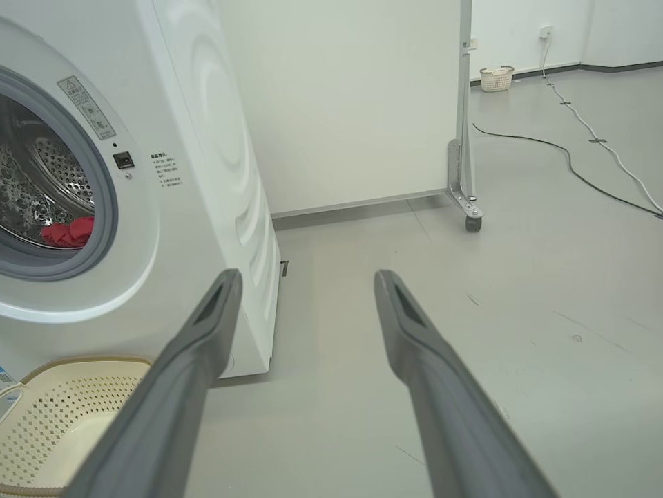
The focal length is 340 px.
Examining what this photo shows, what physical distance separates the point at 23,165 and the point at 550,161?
5.436ft

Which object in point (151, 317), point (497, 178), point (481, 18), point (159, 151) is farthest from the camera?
point (481, 18)

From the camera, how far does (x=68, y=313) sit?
20.66 inches

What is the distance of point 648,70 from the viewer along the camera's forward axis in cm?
256.7

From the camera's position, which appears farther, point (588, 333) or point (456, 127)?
point (456, 127)

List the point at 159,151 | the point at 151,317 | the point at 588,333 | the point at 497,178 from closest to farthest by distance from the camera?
the point at 159,151, the point at 151,317, the point at 588,333, the point at 497,178

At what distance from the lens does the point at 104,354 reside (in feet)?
1.838

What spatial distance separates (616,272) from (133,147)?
99.6 cm

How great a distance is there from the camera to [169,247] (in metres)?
0.472

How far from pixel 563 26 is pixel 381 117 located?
2.537 m

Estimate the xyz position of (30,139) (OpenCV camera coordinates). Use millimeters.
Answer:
(-584, -216, 593)

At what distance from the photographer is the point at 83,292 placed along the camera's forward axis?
1.690ft

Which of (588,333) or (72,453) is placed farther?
(588,333)

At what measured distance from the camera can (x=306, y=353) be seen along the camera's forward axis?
69.6cm

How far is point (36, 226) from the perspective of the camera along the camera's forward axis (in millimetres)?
544

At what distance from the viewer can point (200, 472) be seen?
0.493 meters

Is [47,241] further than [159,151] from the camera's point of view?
Yes

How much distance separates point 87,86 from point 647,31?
335.0cm

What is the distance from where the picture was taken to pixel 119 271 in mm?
505

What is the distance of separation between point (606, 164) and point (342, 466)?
141.5cm

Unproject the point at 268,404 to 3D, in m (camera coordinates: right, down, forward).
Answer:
(-0.118, 0.289, 0.597)

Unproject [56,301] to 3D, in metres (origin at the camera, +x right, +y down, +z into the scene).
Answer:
(-0.471, 0.088, 0.518)

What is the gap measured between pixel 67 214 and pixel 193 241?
1.082 feet
